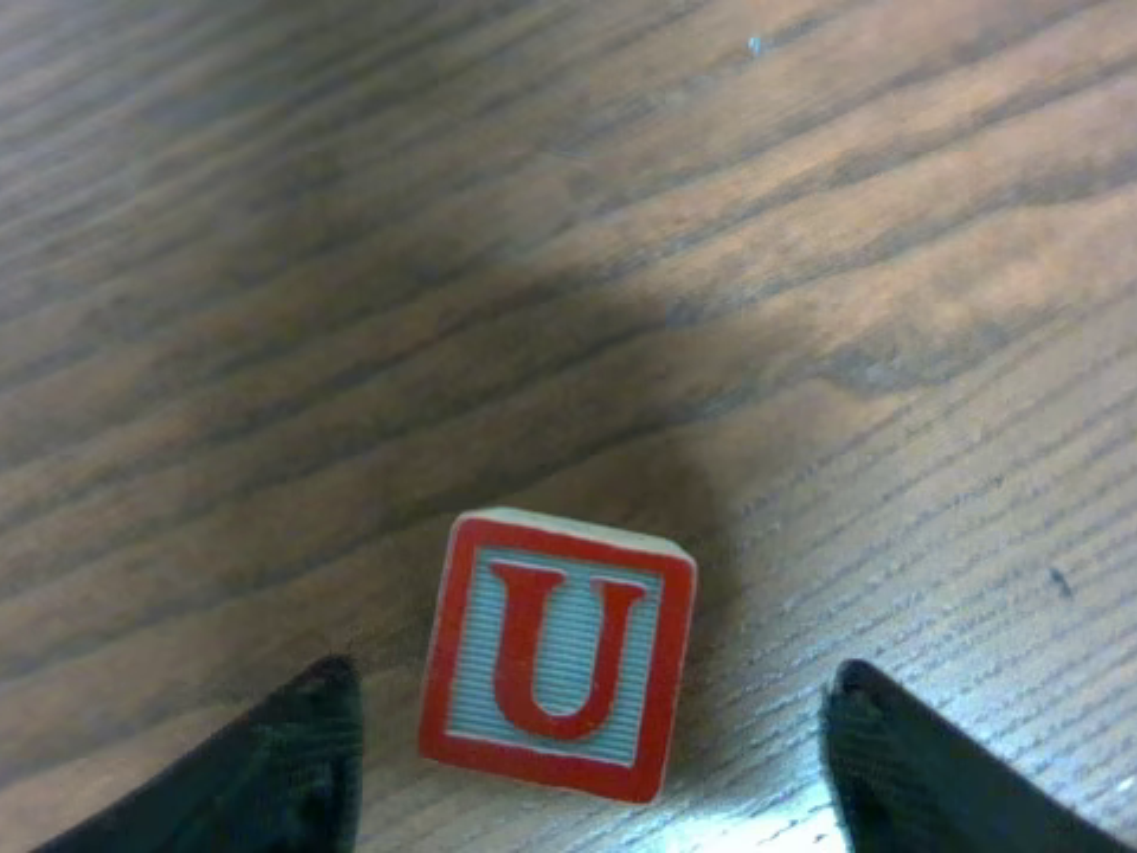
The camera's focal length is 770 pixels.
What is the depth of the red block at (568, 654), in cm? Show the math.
Physical size ≈ 3.0 cm
Endpoints: (434, 628), (678, 676)
Size in pixels = √((678 - 434)² + (676 - 628)²) = 249 px
Depth = focal length × physical size / size in pixels = 770 × 3.0 / 249 = 9.3 cm
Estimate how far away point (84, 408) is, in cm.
12.8
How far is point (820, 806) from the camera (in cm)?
12.0
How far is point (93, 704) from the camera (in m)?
0.124
